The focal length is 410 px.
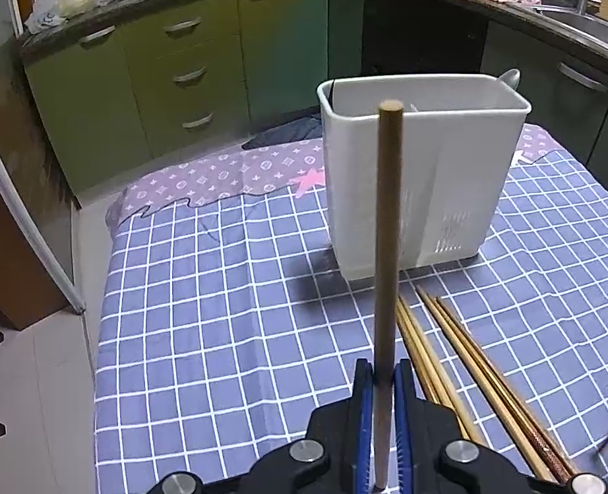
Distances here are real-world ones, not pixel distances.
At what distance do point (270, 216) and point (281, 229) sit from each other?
0.079ft

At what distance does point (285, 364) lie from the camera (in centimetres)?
30.2

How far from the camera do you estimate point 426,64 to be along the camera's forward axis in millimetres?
1199

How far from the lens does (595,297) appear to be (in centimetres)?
31.1

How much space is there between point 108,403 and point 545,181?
0.527m

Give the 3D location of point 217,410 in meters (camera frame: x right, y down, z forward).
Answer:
(-0.068, 0.118, 0.280)

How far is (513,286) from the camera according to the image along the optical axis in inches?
12.95

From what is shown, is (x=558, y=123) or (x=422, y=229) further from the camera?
(x=558, y=123)

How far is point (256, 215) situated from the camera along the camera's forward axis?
16.67 inches

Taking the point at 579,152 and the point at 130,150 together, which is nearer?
the point at 579,152

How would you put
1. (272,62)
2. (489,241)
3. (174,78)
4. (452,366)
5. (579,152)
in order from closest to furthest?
(452,366), (489,241), (579,152), (174,78), (272,62)

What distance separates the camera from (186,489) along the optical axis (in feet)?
0.224

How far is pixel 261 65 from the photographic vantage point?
1663 mm

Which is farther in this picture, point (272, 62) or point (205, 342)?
point (272, 62)

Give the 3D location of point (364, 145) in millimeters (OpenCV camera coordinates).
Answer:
(37, -64, 248)

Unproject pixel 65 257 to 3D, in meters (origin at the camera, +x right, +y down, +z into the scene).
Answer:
(-0.898, 0.024, 1.328)

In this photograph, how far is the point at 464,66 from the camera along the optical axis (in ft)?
3.440

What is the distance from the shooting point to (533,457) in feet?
0.725

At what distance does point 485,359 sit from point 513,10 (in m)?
0.964

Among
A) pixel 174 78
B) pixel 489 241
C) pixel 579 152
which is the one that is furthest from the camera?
pixel 174 78

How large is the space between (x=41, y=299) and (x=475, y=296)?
142.1 centimetres

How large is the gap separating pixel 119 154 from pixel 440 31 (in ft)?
4.470

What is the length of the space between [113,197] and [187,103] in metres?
0.539
